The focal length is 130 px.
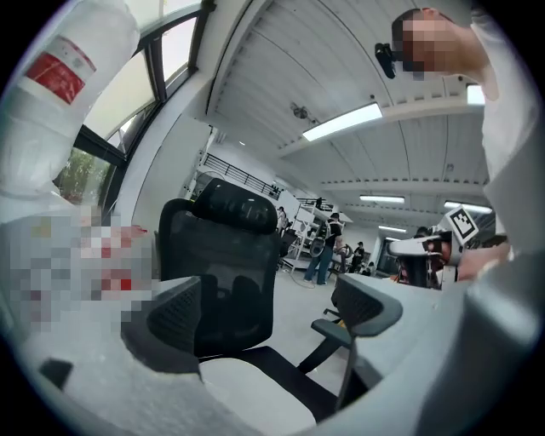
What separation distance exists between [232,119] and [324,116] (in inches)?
76.54

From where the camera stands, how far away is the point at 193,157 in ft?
4.081

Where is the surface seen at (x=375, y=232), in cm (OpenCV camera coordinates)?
(454.2, 76.9, 476.0)

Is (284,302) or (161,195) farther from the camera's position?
(284,302)

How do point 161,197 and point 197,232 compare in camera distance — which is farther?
point 161,197

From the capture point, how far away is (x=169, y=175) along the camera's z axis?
1.144m

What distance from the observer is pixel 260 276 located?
0.512m

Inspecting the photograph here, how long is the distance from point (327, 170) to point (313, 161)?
486 mm

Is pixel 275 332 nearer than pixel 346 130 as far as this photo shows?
Yes

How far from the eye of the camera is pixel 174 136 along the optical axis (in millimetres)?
1089

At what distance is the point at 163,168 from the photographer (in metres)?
1.103

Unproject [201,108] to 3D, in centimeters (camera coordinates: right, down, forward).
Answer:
(-122.3, -181.9, 165.3)

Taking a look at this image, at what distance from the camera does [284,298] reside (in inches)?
71.26

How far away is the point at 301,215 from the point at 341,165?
178.8 cm

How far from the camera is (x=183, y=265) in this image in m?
0.345

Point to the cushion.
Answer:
[255,394]

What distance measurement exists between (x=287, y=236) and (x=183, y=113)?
326.7 centimetres

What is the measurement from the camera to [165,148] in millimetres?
1071
